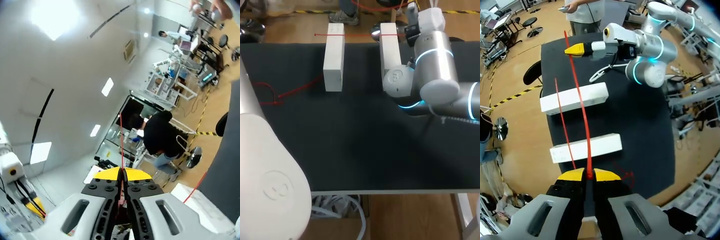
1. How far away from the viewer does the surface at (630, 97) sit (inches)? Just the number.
21.5
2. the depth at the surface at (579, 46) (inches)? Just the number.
8.0
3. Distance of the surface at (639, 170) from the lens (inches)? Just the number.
20.3
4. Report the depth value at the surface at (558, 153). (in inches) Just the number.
14.6
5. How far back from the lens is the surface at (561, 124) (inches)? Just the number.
19.4
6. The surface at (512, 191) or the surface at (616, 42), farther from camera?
surface at (512, 191)
